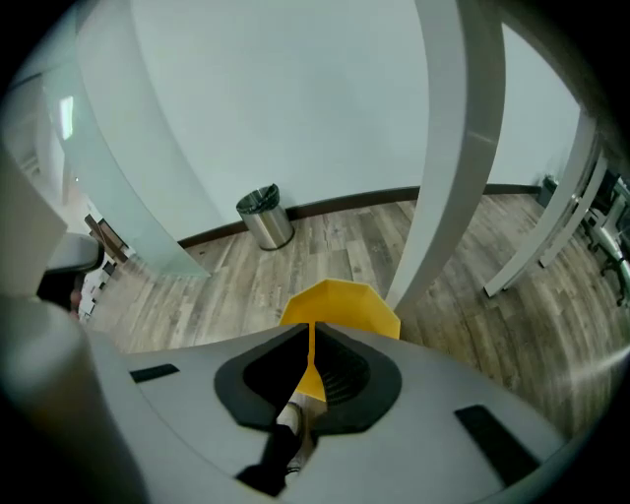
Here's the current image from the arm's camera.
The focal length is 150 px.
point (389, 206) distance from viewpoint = 874 millimetres
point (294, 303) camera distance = 304 millimetres
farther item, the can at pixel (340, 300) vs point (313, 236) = Point (313, 236)
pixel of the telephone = No telephone in this image
